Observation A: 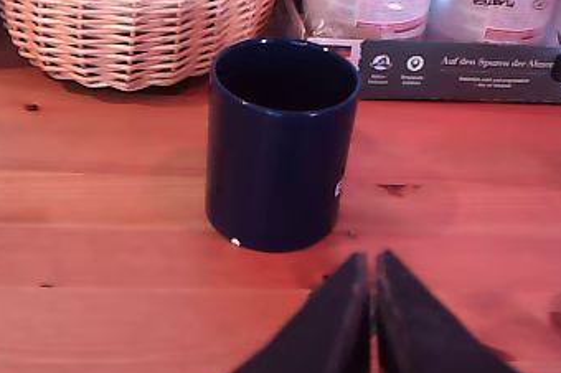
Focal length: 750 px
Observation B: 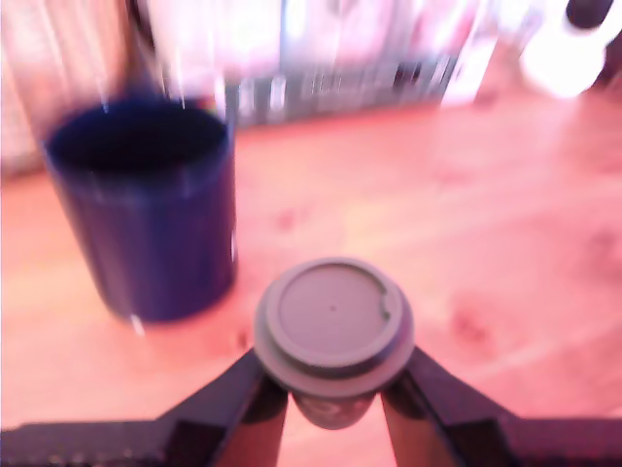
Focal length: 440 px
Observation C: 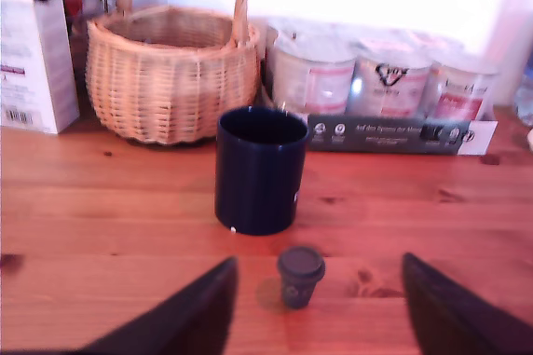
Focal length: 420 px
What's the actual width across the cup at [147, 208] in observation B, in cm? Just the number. 7.3
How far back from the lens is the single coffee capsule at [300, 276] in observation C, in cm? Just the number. 30.1
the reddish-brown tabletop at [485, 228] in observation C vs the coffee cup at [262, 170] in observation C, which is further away reddish-brown tabletop
